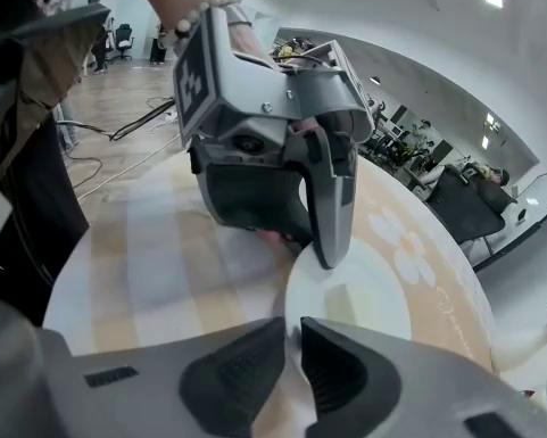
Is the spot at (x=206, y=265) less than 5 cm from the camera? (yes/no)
no
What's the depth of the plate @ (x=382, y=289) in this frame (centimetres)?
About 13.8 cm.
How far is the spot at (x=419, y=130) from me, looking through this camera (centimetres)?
I'd say 292.1 cm.
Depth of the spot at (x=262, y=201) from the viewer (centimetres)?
That's 13.7 cm.
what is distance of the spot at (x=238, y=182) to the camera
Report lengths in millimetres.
Estimated at 129 mm.
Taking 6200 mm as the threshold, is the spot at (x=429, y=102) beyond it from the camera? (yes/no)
no
